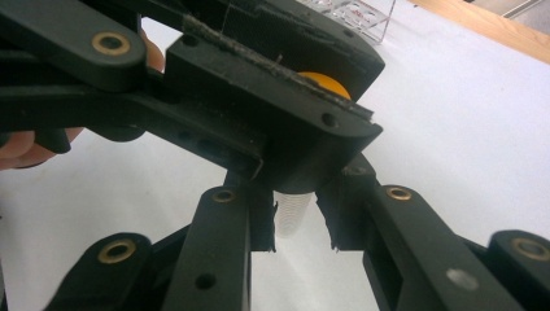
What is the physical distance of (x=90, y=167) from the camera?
9.17 inches

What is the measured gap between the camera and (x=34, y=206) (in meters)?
0.21

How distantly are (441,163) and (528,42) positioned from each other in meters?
0.27

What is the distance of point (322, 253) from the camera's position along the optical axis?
188 millimetres

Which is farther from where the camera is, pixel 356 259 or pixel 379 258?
pixel 356 259

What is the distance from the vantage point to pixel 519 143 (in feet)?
0.77

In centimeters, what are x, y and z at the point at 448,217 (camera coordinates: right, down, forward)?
(12.4, 4.4, 20.0)

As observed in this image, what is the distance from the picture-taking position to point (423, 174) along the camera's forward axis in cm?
22.1

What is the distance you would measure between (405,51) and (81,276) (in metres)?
0.34

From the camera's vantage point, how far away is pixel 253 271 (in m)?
0.18

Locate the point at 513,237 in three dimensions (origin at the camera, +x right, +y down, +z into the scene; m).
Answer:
(0.060, 0.021, 0.070)

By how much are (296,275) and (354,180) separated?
0.12 metres

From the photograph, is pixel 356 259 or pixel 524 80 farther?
pixel 524 80

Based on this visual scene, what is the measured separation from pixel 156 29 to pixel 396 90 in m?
0.29

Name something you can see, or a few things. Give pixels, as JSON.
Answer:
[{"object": "clear tube", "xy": [289, 215]}]

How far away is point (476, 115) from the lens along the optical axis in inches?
10.02

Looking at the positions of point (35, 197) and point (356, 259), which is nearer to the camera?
point (356, 259)

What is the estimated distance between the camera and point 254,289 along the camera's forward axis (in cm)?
17.6
